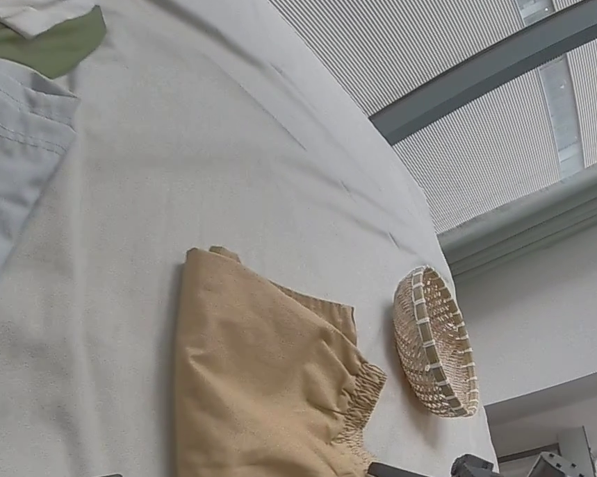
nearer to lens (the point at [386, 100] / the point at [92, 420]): the point at [92, 420]
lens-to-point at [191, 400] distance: 207 millimeters
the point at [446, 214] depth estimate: 1820 millimeters
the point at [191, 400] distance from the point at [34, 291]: 119 millimeters
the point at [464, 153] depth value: 1541 millimeters
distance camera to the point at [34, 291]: 183 millimeters
